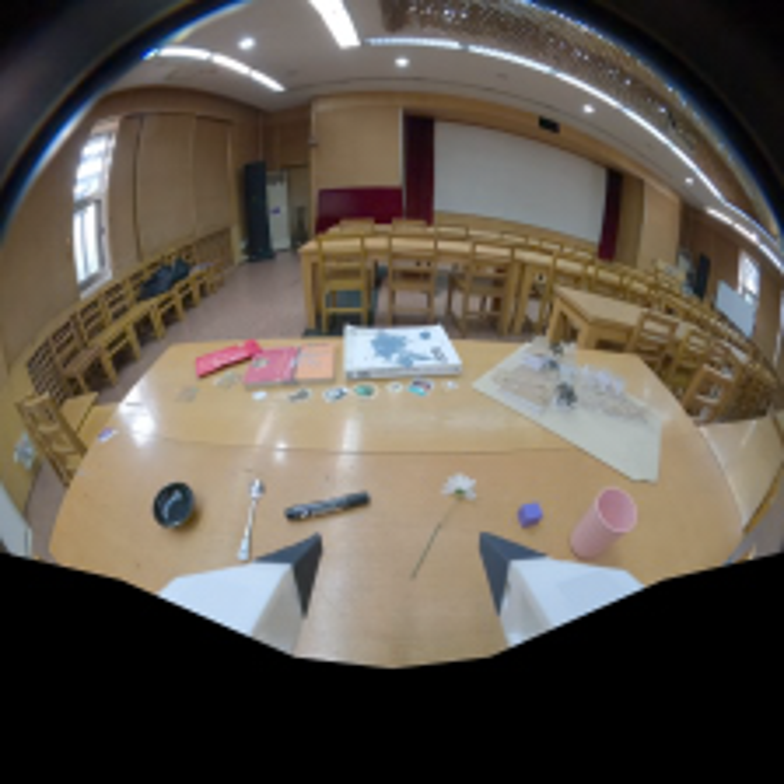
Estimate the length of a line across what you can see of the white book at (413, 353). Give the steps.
Actual size ≈ 28.9 cm
Edges: (344, 353), (456, 353)
Apparent size = 456 - 344 = 112 px
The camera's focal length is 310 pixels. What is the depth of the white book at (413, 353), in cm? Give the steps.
Depth = focal length · actual size / apparent size = 310 · 28.9 / 112 = 80.0 cm
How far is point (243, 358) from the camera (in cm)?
79.9
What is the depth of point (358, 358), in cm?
75.2
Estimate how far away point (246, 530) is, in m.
0.408
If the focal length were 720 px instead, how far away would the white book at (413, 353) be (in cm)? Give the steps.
Depth = focal length · actual size / apparent size = 720 · 28.9 / 112 = 185.8 cm
